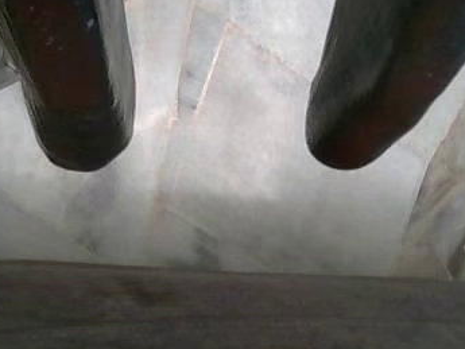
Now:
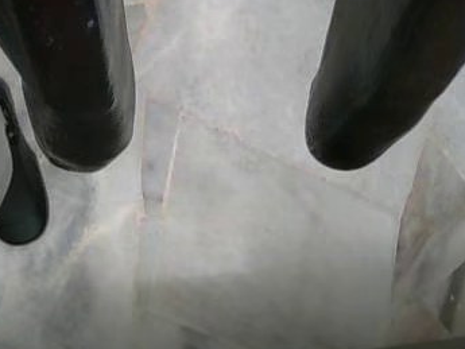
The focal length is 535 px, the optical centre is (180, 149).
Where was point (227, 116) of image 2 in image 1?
[271, 35]
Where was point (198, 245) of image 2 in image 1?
[223, 155]
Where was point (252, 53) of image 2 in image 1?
out of view
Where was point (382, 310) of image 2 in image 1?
[392, 248]
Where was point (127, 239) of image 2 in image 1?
[157, 138]
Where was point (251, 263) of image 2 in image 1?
[271, 181]
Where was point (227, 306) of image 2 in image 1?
[241, 217]
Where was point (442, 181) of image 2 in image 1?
out of view
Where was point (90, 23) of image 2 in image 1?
on the gripper
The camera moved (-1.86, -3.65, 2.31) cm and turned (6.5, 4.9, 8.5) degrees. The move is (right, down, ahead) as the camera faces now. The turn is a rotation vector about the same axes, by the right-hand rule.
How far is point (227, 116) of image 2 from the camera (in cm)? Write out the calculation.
In image 1: (271, 35)
Lens distortion: small
Corrected for the turn = (271, 35) rotated by (-6.5, -4.9, -8.5) degrees = (211, 89)
Shift in y = 89 − 116 = -27 px
Pixels from centre = 89 − 149 = -60 px
Depth = (focal length × move down − pixels from centre × move ahead) / shift = (535 × (-3.65) − (-60) × 2.31) / (-27) = (-1952.75 − (-138.6)) / (-27) = -1814.15 / (-27) = 67.2 cm
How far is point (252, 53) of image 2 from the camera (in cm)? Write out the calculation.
In image 1: out of view, so can't triangulate
Depth ≈ 67.2 cm
